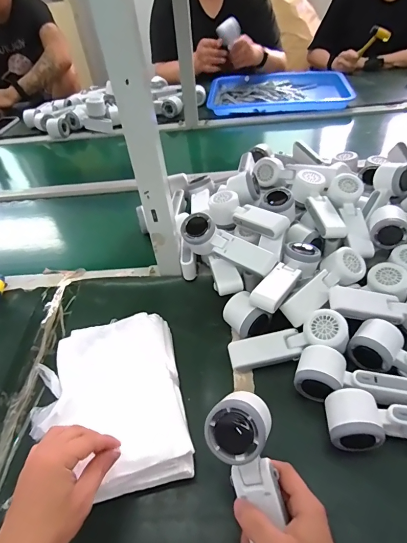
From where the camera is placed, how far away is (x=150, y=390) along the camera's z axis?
0.47 metres

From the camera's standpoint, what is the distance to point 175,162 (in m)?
1.27

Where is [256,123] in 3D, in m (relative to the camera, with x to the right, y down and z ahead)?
(0.178, -0.492, 1.198)

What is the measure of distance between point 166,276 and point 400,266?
38.0 centimetres

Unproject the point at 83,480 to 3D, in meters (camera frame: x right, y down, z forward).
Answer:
(-0.114, 0.199, 0.342)

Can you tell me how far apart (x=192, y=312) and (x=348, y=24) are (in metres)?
1.46

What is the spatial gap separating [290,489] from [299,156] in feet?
2.22

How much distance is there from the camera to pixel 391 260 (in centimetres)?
57.4

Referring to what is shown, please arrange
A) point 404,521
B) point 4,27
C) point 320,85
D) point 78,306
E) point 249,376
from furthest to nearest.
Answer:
1. point 4,27
2. point 320,85
3. point 78,306
4. point 249,376
5. point 404,521

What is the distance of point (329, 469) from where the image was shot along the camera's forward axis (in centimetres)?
42.7

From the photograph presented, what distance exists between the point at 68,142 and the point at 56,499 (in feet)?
3.87

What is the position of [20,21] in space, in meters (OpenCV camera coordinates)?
(-0.735, -1.001, 1.439)

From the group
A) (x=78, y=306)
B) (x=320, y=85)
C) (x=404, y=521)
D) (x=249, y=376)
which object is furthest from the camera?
(x=320, y=85)

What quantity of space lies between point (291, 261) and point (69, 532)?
1.457ft

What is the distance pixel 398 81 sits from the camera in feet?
4.33

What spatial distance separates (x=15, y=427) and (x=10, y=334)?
0.18 metres

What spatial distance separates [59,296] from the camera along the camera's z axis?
65.3cm

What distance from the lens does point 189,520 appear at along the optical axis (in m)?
0.39

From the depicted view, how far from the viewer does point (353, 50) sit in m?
1.37

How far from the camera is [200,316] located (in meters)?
0.59

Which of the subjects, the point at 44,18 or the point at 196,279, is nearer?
the point at 196,279

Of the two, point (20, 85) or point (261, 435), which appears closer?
point (261, 435)
